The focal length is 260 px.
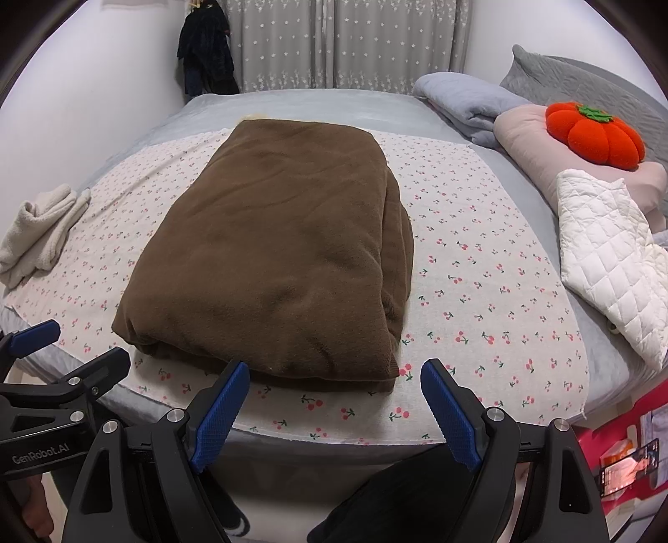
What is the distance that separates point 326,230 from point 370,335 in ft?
0.282

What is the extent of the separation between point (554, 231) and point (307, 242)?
545mm

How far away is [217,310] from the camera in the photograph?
16.4cm

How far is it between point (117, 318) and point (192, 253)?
0.099m

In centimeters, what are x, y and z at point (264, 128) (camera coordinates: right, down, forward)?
(-9.9, -22.6, 29.7)

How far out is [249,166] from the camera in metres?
0.249

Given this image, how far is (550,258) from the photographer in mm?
344

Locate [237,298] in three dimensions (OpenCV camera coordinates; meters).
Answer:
(-0.067, 0.004, 0.167)

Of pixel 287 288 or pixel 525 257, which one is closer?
pixel 287 288

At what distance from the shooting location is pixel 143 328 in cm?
15.9

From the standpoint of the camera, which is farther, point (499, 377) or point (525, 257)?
point (525, 257)

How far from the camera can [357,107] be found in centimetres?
81.9

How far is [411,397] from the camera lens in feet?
0.707

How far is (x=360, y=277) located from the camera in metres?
0.172

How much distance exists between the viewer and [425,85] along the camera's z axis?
0.832m

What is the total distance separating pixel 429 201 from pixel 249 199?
12.22 inches

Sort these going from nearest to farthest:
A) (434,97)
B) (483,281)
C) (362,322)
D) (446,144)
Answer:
(362,322), (483,281), (446,144), (434,97)

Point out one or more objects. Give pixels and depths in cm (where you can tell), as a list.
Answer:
- grey blanket (468, 105): 58.0 cm
- orange pumpkin cushion (592, 134)
- white quilted cloth (604, 258)
